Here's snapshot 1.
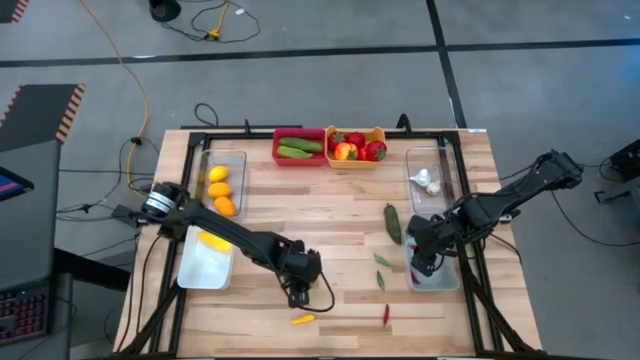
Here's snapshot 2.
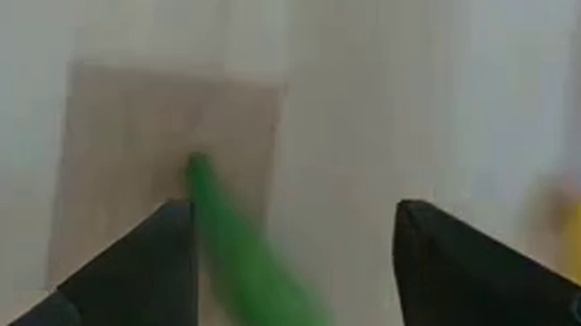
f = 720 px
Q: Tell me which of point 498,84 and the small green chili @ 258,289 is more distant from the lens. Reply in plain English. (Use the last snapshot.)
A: I think point 498,84.
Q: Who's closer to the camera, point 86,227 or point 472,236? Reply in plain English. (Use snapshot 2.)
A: Going with point 472,236.
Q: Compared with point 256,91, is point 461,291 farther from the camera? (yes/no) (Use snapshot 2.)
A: No
